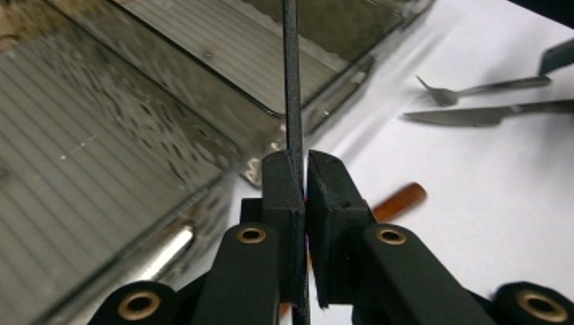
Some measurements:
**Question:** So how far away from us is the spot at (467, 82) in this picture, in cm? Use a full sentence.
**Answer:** In this image, the depth of the spot at (467, 82) is roughly 35.7 centimeters.

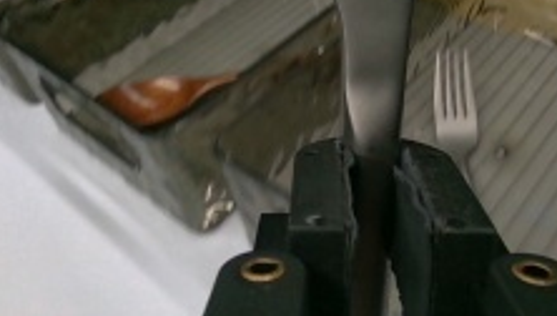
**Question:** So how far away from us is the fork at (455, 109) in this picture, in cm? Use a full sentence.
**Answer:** In this image, the depth of the fork at (455, 109) is roughly 31.0 centimeters.

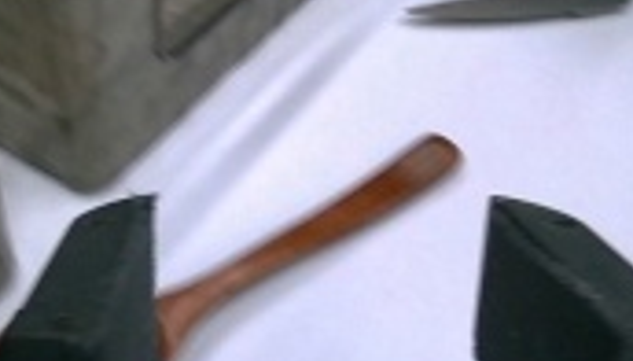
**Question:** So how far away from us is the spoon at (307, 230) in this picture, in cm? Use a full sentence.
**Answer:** In this image, the depth of the spoon at (307, 230) is roughly 23.9 centimeters.

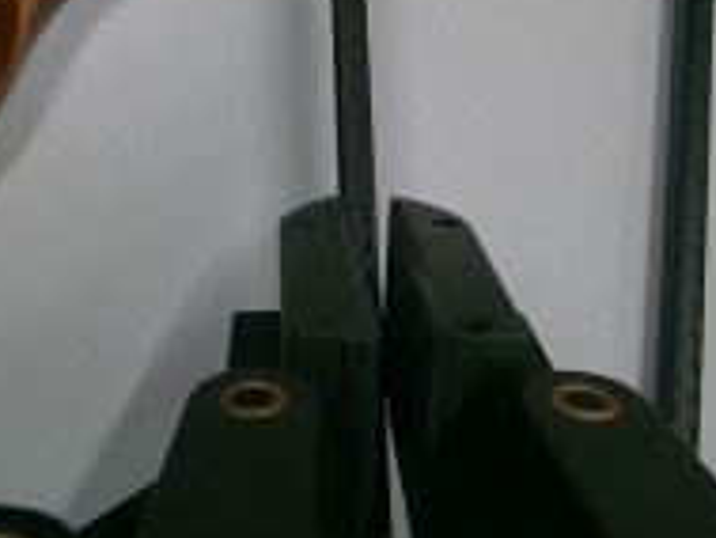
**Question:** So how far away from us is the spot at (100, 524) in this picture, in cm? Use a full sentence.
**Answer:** In this image, the depth of the spot at (100, 524) is roughly 6.5 centimeters.

